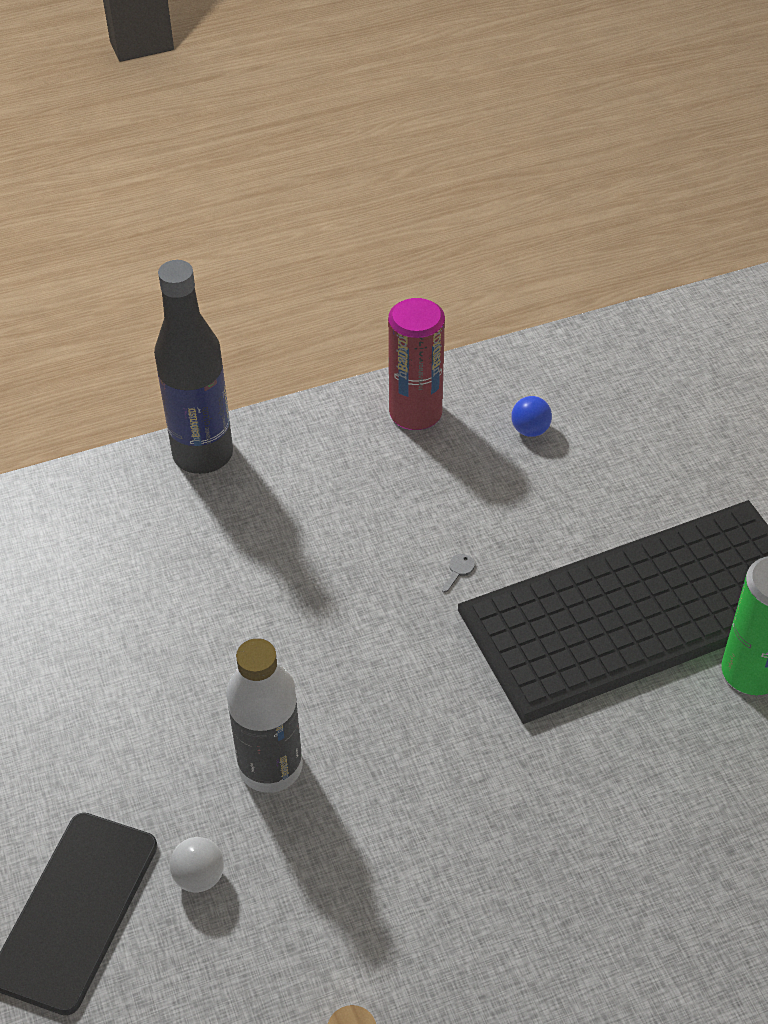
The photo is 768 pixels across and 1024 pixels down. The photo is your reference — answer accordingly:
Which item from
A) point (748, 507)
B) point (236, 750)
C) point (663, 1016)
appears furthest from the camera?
point (748, 507)

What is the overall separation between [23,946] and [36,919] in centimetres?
2.3

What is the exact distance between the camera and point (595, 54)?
353.6 centimetres

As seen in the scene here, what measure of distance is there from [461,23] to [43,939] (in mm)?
2904

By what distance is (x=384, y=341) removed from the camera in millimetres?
2933

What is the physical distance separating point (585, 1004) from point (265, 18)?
9.761ft

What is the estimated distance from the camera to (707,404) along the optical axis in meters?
1.531

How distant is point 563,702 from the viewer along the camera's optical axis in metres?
1.293

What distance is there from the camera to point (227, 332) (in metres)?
2.953

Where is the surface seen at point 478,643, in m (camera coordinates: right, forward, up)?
(0.083, 1.340, -0.115)

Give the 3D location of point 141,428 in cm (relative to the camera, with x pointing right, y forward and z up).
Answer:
(-44.3, 279.3, 15.3)

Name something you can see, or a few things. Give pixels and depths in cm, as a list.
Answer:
- phone [74,913]: 118.0 cm
- ball [196,864]: 117.1 cm

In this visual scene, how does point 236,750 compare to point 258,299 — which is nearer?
point 236,750

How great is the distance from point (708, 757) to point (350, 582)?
35.3cm

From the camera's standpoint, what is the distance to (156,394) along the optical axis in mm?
2848

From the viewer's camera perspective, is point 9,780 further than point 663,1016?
Yes

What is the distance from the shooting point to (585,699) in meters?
1.305

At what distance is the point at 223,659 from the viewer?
4.395ft
